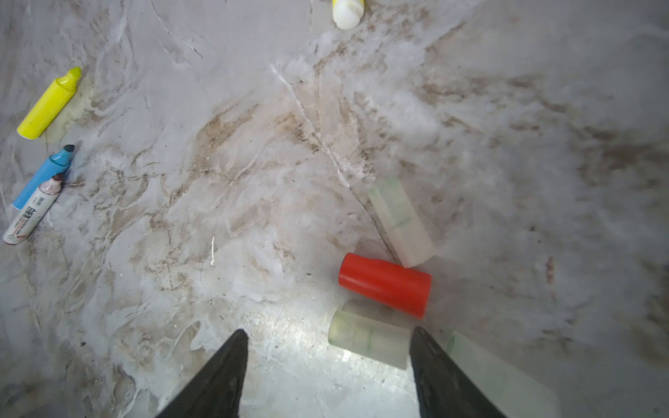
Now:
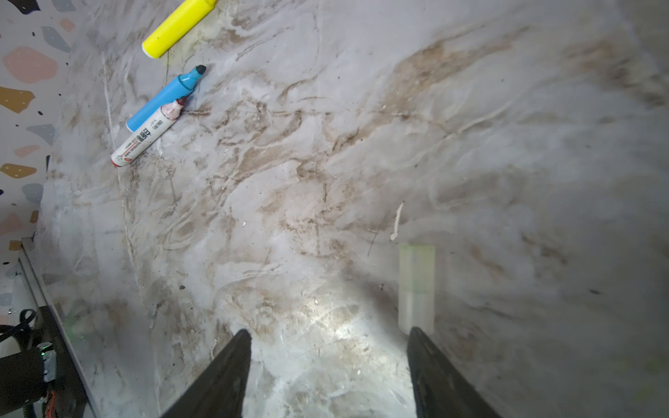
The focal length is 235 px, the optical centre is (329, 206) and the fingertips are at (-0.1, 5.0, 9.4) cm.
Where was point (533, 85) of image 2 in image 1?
[265, 143]
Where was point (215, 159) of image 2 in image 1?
[93, 223]
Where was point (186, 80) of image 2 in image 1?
[57, 159]
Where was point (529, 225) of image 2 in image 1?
[276, 237]
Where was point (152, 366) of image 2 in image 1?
out of view
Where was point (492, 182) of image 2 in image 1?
[255, 212]
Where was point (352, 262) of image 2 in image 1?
[192, 288]
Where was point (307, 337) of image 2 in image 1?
[174, 356]
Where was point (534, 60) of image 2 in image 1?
[263, 126]
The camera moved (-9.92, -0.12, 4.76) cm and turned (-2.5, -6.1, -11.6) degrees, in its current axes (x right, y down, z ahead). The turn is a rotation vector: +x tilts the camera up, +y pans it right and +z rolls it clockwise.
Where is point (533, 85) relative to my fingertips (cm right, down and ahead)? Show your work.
Same point in image 1: (265, 143)
Lens distortion: small
Corrected for the turn = (265, 143) rotated by (2.5, 6.1, 11.6) degrees = (305, 124)
Disparity in x = 305 - 533 = -228 px
Pixels from centre = 305 - 329 = -24 px
Depth = (focal length * move right - pixels from centre * move ahead) / disparity = (235 * (-9.92) - (-24) * 4.76) / (-228) = (-2331.2 - (-114.24)) / (-228) = -2216.96 / (-228) = 9.7 cm
Right of the camera: about 8.5 cm
Down from the camera: about -4.7 cm
Offset = (right, down, depth) - fingertips = (8.5, -4.7, 9.7) - (-0.1, 5.0, 9.4) = (8.6, -9.7, 0.3) cm
Between the fingers? no
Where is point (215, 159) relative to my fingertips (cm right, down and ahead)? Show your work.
Same point in image 1: (93, 223)
Lens distortion: small
Corrected for the turn = (93, 223) rotated by (2.5, 6.1, 11.6) degrees = (140, 171)
Disparity in x = 140 - 215 = -75 px
Pixels from centre = 140 - 329 = -189 px
Depth = (focal length * move right - pixels from centre * move ahead) / disparity = (235 * (-9.92) - (-189) * 4.76) / (-75) = (-2331.2 - (-899.64)) / (-75) = -1431.56 / (-75) = 19.1 cm
Right of the camera: about -9.3 cm
Down from the camera: about -3.6 cm
Offset = (right, down, depth) - fingertips = (-9.3, -3.6, 19.1) - (-0.1, 5.0, 9.4) = (-9.2, -8.6, 9.7) cm
Between the fingers? no
